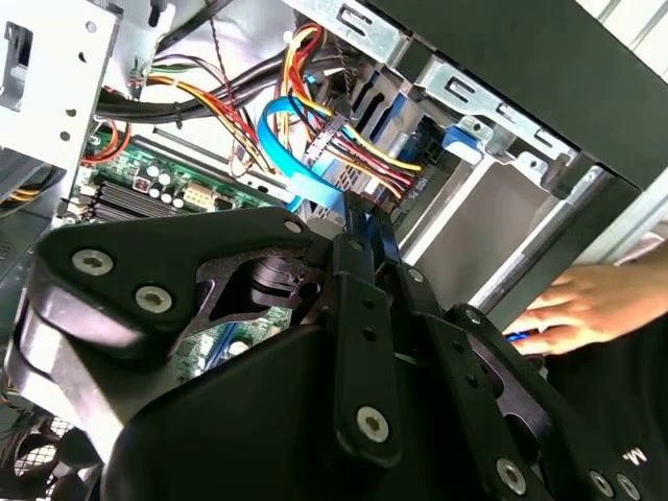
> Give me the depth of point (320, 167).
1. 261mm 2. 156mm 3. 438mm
1
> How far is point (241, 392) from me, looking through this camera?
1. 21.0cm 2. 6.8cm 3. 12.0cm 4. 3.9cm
2
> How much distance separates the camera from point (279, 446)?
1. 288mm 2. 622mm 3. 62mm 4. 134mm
3
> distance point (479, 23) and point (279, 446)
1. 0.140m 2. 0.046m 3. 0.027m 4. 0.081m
1
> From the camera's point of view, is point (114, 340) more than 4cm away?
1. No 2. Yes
2
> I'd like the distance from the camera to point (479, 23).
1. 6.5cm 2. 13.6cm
2
